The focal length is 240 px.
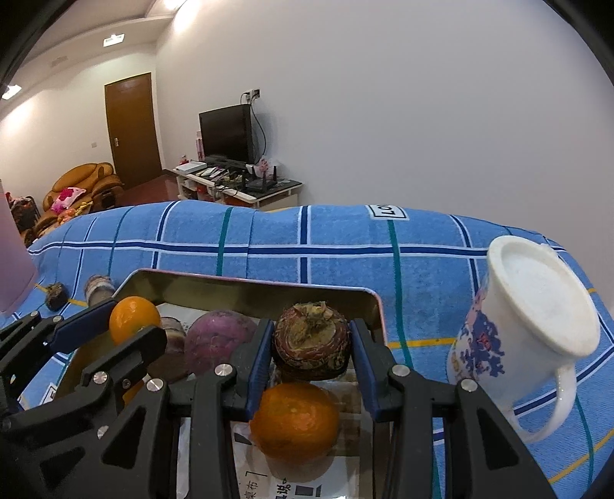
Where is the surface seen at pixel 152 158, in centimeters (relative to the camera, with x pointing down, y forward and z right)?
(-189.6, 320.8, -278.7)

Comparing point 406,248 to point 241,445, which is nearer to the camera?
point 241,445

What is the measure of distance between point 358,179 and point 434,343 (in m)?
1.146

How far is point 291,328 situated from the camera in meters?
0.107

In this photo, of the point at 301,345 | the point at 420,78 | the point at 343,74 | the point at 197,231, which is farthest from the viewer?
the point at 343,74

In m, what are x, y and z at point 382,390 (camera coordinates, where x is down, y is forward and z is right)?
(0.043, 0.070, 0.025)

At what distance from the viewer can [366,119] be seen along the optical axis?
96.8 centimetres

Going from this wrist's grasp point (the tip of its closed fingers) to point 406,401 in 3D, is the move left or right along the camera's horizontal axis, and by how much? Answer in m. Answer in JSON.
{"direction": "right", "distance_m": 0.029}

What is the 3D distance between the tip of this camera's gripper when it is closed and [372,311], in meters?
0.049

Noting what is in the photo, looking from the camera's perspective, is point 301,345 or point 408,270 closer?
point 301,345

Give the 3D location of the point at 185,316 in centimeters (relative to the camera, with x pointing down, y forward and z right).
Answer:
(4.5, 18.5, -11.0)

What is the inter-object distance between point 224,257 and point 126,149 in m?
4.423

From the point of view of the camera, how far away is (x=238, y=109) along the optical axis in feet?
4.316

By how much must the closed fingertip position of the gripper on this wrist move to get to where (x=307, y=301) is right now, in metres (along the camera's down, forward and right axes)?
(-0.011, 0.035, -0.002)

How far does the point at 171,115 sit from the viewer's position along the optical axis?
2.461m

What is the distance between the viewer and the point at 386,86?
31.76 inches

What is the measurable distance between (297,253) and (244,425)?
13.9cm

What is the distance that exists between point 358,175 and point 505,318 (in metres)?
1.203

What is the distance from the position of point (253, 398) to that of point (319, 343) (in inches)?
1.58

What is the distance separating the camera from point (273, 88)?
1220 millimetres

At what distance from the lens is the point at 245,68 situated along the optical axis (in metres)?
1.263

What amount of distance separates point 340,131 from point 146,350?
1.278 meters

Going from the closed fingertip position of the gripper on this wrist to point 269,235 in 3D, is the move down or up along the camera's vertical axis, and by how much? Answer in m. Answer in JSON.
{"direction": "up", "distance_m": 0.062}

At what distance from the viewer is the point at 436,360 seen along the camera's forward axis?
15.7 cm

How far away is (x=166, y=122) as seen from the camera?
2663 millimetres

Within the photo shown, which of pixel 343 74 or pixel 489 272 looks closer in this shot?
pixel 489 272

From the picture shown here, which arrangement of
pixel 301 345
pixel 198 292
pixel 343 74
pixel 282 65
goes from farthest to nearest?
1. pixel 282 65
2. pixel 343 74
3. pixel 198 292
4. pixel 301 345
